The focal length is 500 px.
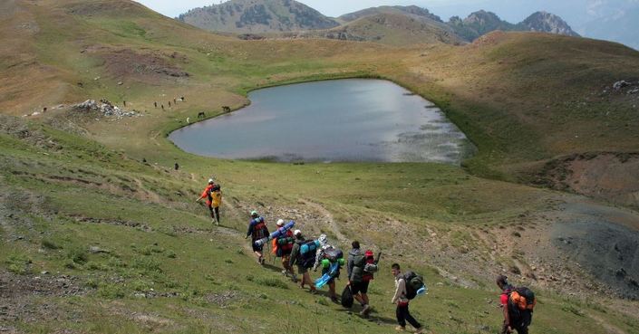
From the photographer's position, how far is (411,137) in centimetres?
7700

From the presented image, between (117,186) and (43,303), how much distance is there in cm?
1954

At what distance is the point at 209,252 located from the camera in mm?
25453

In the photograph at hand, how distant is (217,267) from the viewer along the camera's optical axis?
23109 mm

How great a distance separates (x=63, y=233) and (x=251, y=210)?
16.1m

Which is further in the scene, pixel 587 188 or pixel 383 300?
pixel 587 188

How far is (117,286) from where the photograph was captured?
1745cm

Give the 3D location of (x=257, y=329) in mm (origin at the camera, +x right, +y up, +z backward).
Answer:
(-1957, -5153, -16016)

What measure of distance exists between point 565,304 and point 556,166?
125 feet

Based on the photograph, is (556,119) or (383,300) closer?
(383,300)

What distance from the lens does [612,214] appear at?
146ft

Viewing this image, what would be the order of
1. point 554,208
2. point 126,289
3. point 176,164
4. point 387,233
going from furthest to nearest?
point 176,164, point 554,208, point 387,233, point 126,289

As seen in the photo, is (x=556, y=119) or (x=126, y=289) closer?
(x=126, y=289)

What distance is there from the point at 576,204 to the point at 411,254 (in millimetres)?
22005

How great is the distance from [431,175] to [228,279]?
41.6m

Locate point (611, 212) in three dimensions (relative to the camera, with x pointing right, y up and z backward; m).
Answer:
(26.28, -4.08, -45.41)

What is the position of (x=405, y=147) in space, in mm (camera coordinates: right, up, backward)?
(12273, 2713, -71875)

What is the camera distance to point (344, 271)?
2755 cm

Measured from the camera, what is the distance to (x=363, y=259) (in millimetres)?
19703

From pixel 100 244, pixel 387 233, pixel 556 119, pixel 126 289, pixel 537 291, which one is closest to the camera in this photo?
pixel 126 289

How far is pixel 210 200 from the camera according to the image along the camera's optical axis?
3112 centimetres

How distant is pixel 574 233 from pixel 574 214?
5.16 metres

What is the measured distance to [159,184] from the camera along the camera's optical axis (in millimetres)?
36469
